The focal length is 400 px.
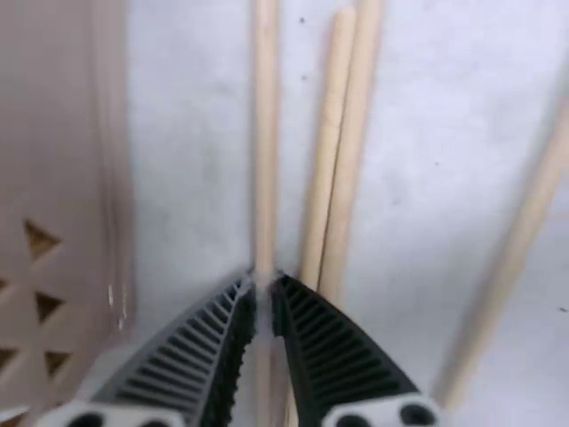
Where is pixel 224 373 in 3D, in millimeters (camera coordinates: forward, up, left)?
(92, -36, 14)

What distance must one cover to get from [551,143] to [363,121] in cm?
5.1

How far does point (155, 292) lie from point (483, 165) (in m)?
0.11

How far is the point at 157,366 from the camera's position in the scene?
0.09m

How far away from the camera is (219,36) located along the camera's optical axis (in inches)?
4.01

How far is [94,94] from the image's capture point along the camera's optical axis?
10.5cm

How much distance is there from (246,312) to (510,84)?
0.09m

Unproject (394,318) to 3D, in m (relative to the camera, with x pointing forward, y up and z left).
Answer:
(0.133, -0.034, -0.036)

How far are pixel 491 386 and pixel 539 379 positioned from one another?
0.02 metres

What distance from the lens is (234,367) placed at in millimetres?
101

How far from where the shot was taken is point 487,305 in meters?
0.13

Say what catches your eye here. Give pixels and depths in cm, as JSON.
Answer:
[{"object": "outer chopstick", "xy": [520, 231], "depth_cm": 11.8}, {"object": "single chopstick", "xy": [264, 133], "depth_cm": 11.0}]

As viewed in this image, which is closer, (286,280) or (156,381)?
(156,381)

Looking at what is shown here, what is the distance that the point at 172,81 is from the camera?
10.7cm

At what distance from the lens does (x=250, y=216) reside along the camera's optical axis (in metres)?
0.12

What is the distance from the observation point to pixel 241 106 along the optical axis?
0.11 metres

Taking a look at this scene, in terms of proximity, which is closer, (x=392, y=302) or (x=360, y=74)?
(x=360, y=74)
